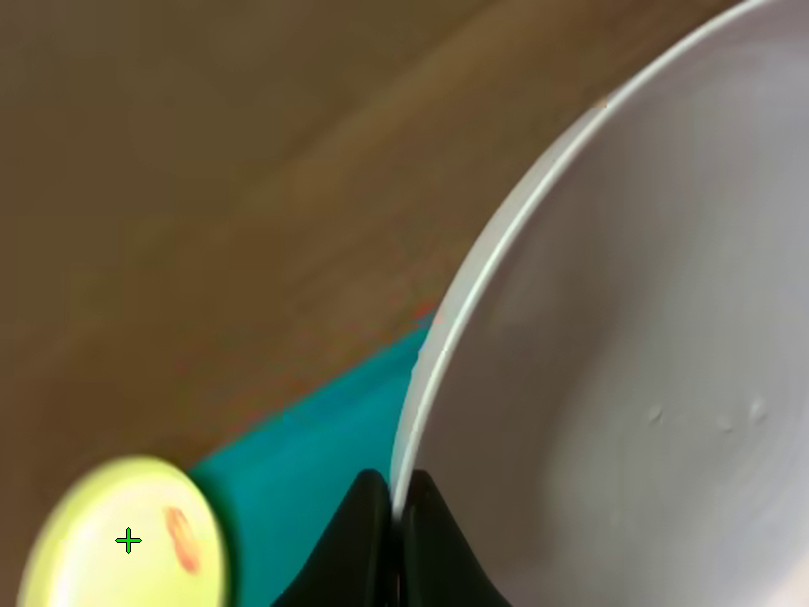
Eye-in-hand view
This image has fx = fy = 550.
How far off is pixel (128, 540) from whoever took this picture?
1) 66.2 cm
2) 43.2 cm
2
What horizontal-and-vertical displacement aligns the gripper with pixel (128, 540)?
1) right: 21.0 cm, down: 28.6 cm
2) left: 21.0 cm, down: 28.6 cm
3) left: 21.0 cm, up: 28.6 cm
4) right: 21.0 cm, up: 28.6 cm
2
